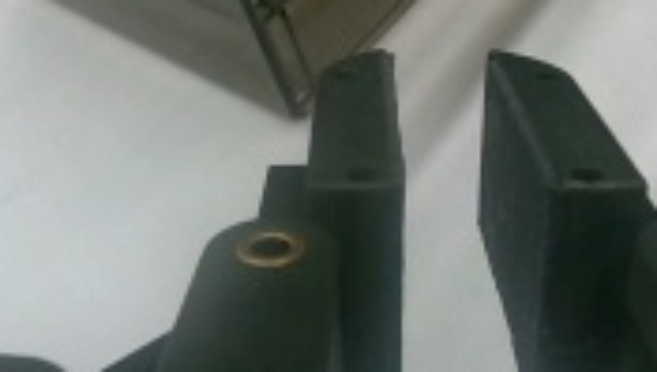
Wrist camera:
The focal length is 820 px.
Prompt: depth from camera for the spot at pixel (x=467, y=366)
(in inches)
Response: 6.3 inches

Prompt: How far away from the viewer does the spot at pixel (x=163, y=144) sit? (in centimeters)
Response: 21.7 centimeters

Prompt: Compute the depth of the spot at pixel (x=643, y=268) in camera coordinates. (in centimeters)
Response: 7.2 centimeters

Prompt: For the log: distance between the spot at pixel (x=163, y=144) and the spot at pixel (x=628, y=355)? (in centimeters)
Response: 15.9 centimeters

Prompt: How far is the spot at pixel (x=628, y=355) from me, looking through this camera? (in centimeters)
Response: 7.8 centimeters

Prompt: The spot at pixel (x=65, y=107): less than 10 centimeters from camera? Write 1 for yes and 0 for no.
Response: 0

